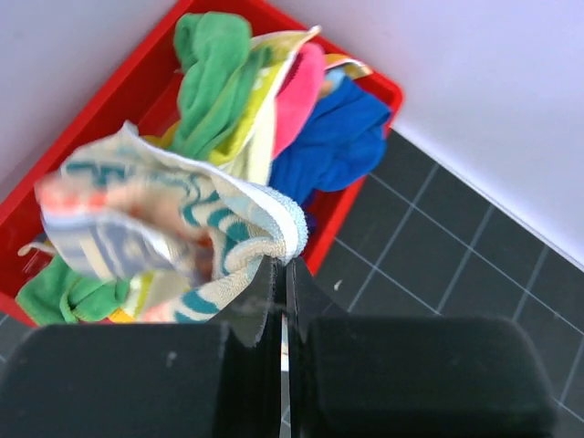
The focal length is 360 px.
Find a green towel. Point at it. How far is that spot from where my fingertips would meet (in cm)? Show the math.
Where the fingertips would meet: at (284, 265), depth ≈ 14.9 cm
Green towel: at (59, 296), depth ≈ 32.4 cm
Forward = object depth − fingertip depth = 32.4 − 14.9 = 17.5 cm
Right of the fingertips ≈ -20.9 cm
Down from the fingertips ≈ 5.0 cm
Distance = √(forward² + right² + down²) = √(17.5² + (-20.9)² + 5.0²) = 27.7 cm
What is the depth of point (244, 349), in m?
0.044
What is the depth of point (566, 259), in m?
0.536
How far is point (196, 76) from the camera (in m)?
0.343
